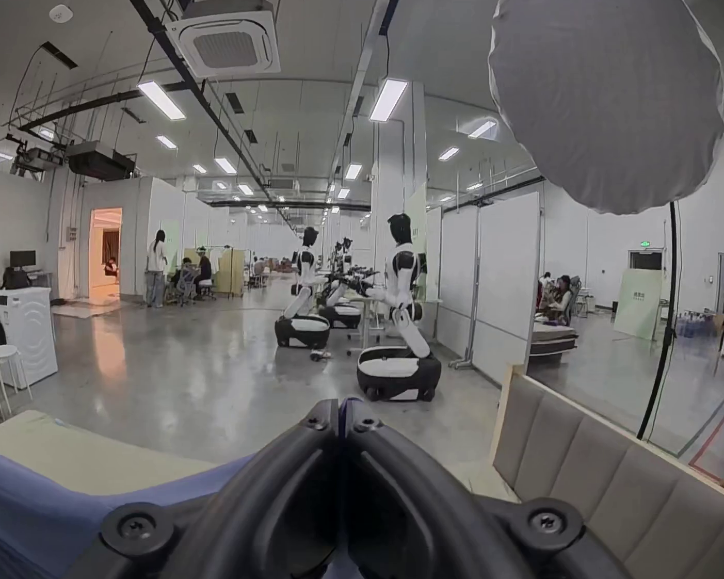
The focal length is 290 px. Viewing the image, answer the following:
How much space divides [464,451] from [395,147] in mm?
5922

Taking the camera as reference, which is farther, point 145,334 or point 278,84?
point 278,84

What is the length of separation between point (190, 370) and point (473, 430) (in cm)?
280.0

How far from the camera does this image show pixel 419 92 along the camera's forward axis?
225.76 inches

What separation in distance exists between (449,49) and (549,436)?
6.120 m

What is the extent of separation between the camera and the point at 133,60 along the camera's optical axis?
3.289 m

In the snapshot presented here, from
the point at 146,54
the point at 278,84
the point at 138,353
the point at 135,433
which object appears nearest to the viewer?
the point at 135,433

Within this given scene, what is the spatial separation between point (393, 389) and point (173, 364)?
8.044 feet

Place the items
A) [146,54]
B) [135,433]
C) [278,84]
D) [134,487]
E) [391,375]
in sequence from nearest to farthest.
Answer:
[134,487], [135,433], [391,375], [146,54], [278,84]

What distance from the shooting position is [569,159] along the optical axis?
748 millimetres

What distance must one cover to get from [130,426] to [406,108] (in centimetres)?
716.1

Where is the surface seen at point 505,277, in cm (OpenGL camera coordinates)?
(138.2, 10.9, -261.2)

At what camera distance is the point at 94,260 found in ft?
18.549

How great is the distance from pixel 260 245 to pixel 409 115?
5.234m

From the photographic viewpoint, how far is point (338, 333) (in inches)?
184.79

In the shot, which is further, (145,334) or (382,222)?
(382,222)

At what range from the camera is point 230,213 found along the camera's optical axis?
7697 millimetres

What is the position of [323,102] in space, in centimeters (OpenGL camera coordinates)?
(-89.9, 469.5, -636.0)

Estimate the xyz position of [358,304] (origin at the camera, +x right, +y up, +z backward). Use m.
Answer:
(-0.056, -0.285, -5.486)

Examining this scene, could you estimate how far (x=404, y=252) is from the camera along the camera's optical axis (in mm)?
2315

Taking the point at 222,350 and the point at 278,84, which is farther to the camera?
the point at 278,84

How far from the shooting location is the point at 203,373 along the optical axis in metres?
2.716

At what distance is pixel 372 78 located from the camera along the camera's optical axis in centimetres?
541.9
